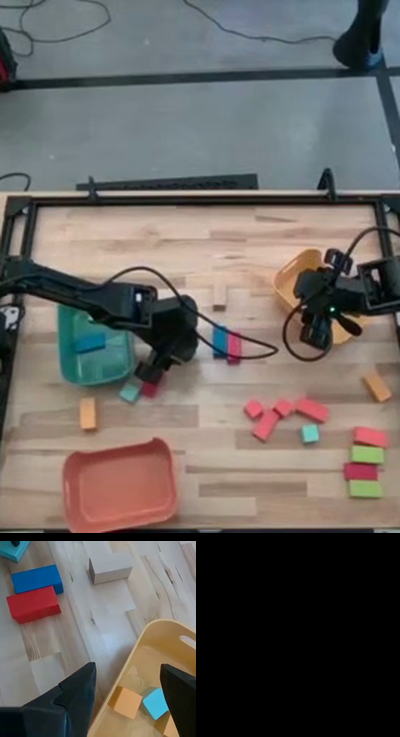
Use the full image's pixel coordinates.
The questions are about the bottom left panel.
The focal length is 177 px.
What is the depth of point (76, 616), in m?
0.26
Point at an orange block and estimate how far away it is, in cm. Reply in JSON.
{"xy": [127, 701], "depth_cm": 21.8}
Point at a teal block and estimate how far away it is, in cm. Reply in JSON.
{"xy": [157, 702], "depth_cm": 22.2}
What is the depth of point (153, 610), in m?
0.28
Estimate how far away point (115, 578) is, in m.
0.28
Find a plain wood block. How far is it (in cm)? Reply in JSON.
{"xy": [109, 568], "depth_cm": 25.7}
